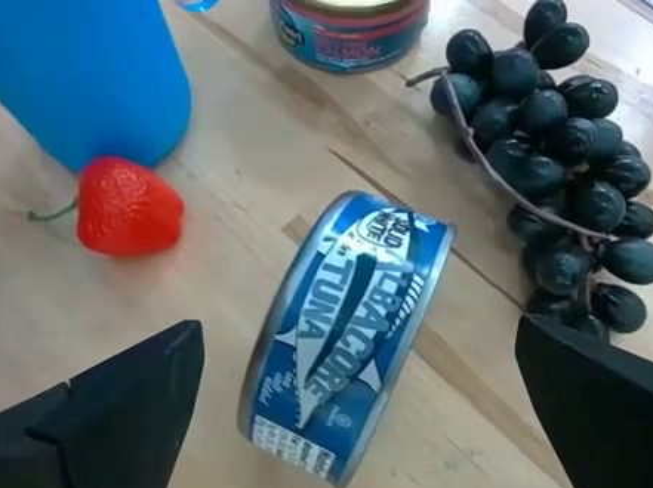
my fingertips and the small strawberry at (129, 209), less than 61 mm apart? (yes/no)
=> no
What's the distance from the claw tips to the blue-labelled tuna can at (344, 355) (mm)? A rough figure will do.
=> 7
